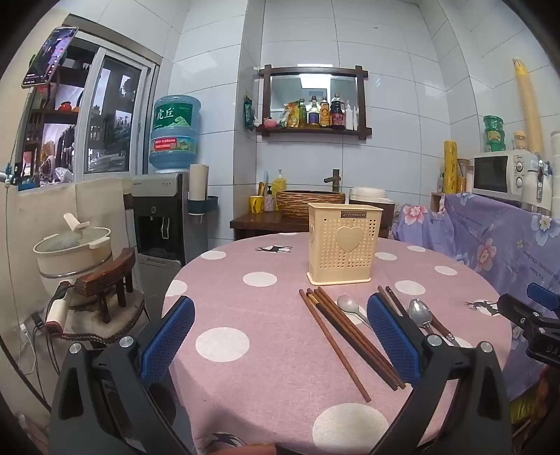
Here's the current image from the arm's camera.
As seen in the photo, which lies farther from the camera: the spot at (292, 62) or the spot at (259, 290)? the spot at (292, 62)
Which is the more faraway one, the spot at (454, 312) or the spot at (282, 376)? the spot at (454, 312)
I'd like the distance from the camera to the spot at (205, 195). [cm] 93.3 cm
